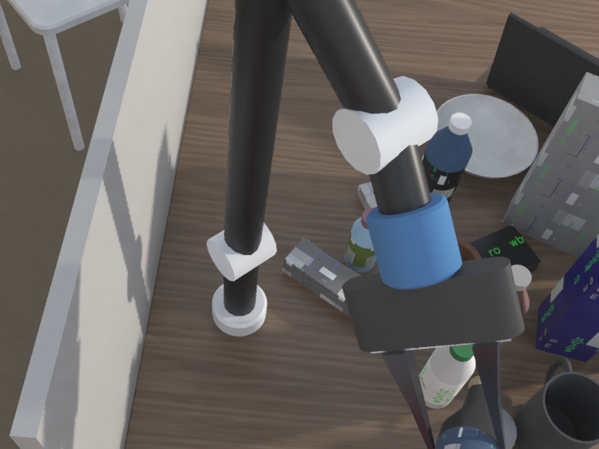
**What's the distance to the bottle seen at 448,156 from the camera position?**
About 41.0 in

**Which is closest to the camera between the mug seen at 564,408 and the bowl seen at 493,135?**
The mug

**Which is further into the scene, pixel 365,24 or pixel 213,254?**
Pixel 213,254

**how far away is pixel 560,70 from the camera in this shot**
About 45.7 in

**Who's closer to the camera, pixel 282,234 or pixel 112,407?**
Pixel 112,407

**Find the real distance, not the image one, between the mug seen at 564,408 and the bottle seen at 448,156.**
About 15.1 in

